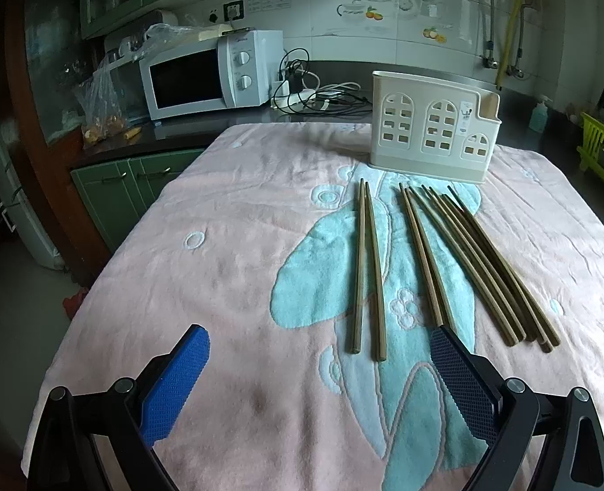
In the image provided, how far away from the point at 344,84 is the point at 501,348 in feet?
3.338

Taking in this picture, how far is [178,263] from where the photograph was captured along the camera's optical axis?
0.867ft

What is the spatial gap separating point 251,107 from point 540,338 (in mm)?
883

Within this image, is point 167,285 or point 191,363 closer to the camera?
point 191,363

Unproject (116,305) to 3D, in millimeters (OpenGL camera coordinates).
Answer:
(-188, -59, -225)

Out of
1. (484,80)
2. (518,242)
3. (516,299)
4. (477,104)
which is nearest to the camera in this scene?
(516,299)

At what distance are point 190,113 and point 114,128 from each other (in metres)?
0.327

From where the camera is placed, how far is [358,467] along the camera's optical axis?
0.126 meters

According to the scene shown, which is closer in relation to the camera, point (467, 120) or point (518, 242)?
point (518, 242)

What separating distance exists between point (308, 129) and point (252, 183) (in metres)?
0.231

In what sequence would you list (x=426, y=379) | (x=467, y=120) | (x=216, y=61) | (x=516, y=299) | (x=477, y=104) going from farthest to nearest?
(x=216, y=61), (x=467, y=120), (x=477, y=104), (x=516, y=299), (x=426, y=379)

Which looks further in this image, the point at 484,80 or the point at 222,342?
the point at 484,80

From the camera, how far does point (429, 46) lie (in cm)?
76.0

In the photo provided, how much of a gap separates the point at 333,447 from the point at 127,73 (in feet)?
4.003

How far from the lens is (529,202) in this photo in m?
0.313

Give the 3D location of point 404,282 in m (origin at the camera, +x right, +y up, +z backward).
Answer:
(0.091, -0.033, -0.232)

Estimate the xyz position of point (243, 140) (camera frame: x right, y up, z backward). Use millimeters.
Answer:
(-115, 203, -498)

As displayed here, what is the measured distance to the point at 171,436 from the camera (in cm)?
14.1

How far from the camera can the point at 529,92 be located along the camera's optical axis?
2.371 ft

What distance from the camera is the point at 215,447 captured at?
0.451ft

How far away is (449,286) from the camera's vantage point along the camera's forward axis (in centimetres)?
22.2

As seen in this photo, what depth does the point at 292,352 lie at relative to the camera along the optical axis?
190 mm

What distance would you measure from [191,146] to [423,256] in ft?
2.118
